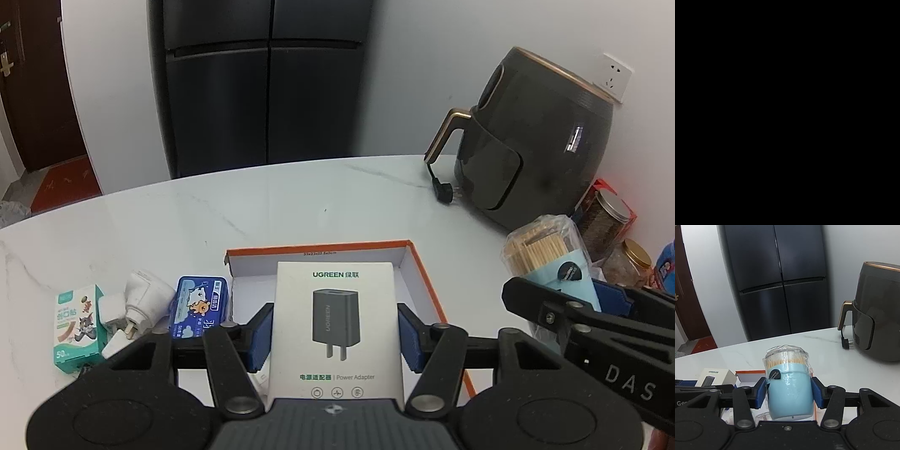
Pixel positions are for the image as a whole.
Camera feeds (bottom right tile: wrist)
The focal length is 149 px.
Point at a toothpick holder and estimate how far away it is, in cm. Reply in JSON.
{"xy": [790, 394], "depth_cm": 11.1}
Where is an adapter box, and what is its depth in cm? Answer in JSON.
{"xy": [715, 376], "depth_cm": 18.9}
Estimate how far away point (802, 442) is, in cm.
4.6
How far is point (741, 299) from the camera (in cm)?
123.5
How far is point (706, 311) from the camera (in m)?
1.212
